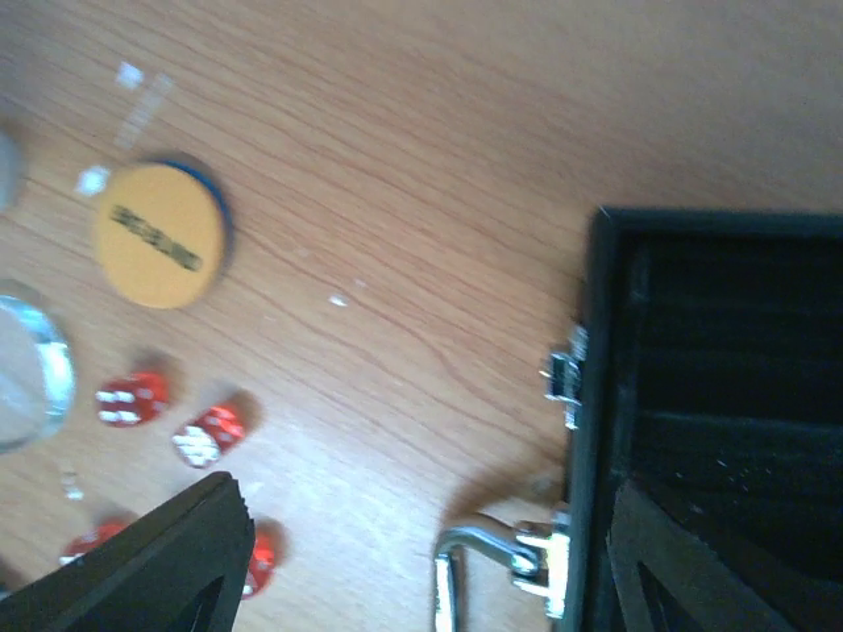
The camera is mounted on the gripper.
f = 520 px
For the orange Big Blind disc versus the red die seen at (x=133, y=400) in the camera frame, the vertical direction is up.
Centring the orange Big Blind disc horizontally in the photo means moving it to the right.
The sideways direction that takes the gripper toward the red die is left.
